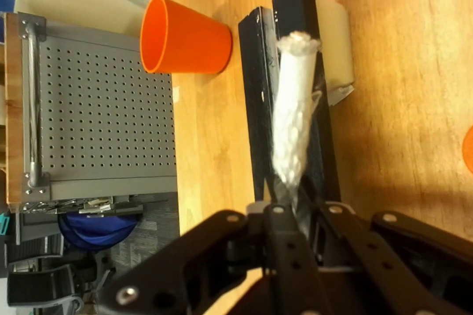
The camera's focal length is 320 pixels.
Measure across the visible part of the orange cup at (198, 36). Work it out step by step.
Physical size: about 10.4 cm
Edges: (140, 36), (231, 37)
Size in the image = sqrt((231 - 140)^2 + (37 - 36)^2) = 91 px
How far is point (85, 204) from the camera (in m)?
1.19
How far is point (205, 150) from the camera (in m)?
0.42
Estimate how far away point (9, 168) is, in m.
0.82
